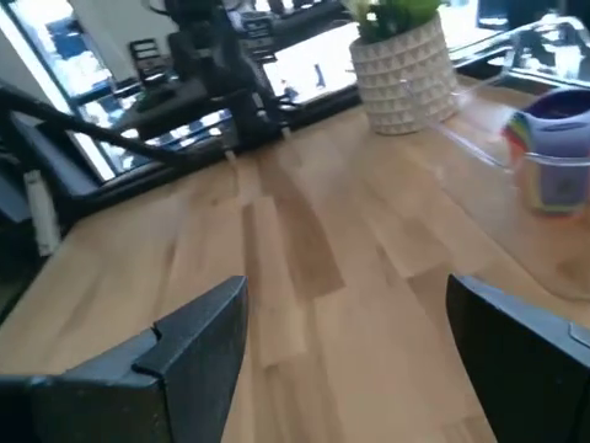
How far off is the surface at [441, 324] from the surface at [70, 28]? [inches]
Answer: My estimate is 141.2 in.
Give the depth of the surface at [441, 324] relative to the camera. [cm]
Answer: 26.4 cm, roughly.
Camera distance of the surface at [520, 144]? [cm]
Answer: Its depth is about 30.0 cm.
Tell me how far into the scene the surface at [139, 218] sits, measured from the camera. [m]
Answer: It's roughly 0.639 m from the lens.
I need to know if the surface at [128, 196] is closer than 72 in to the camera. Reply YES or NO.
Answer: YES
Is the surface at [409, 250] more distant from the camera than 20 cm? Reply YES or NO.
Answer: YES
